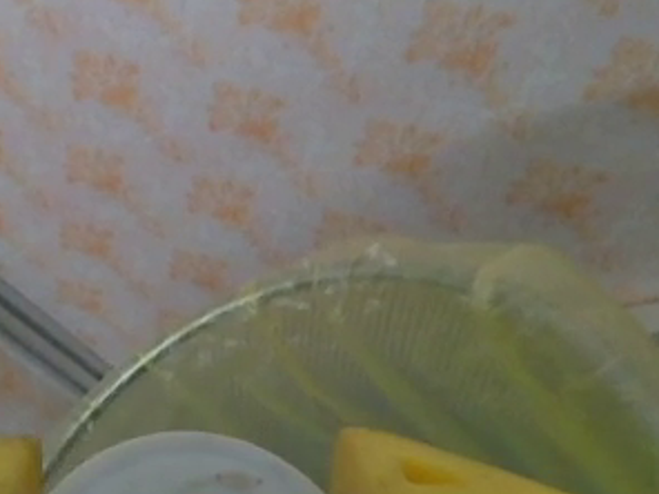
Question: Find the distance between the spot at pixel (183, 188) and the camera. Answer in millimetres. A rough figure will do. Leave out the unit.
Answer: 610

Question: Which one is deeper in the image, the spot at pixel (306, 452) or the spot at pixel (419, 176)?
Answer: spot at pixel (419, 176)

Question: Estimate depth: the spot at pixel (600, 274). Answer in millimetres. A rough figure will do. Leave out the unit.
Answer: 592

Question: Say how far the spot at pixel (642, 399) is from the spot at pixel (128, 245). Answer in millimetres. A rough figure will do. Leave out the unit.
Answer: 518

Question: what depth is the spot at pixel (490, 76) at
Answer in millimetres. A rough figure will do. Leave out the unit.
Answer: 478

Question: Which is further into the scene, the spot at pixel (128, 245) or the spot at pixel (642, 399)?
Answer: spot at pixel (128, 245)

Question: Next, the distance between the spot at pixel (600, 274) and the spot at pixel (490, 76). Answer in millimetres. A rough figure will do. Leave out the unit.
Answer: 178

